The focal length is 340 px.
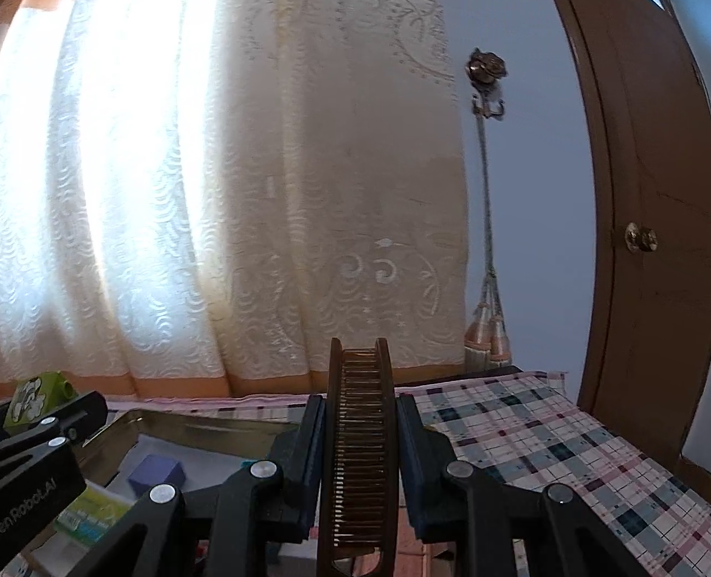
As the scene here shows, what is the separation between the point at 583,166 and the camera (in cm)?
49.1

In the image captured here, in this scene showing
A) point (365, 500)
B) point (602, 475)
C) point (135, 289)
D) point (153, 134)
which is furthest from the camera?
point (135, 289)

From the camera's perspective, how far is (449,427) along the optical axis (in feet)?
1.036

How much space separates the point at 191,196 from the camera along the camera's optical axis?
35.1 cm

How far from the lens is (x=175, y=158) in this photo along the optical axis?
0.325 metres

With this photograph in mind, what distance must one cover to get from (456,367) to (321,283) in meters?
0.222

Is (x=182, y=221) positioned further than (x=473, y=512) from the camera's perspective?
Yes

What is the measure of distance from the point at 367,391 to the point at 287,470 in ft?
0.153

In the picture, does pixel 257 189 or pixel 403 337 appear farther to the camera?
pixel 403 337

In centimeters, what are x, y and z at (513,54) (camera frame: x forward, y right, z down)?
(43.7, 27.0, -41.7)

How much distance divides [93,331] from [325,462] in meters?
0.419

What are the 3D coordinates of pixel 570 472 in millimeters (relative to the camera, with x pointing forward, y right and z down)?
(217, 189, 156)

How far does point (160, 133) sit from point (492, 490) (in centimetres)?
42.3

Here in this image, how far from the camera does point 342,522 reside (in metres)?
0.081

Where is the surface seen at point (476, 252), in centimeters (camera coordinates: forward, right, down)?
(46.6, 17.5, -5.4)

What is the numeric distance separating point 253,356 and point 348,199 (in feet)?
0.708

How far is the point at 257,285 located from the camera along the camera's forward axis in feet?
1.229

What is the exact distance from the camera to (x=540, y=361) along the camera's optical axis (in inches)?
20.76

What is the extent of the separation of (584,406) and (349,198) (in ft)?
2.150

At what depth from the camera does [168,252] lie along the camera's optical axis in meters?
0.339

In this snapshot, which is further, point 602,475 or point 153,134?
point 153,134

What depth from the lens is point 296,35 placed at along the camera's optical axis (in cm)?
30.9

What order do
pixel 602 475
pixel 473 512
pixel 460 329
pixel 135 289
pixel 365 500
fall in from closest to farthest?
pixel 473 512
pixel 365 500
pixel 602 475
pixel 135 289
pixel 460 329
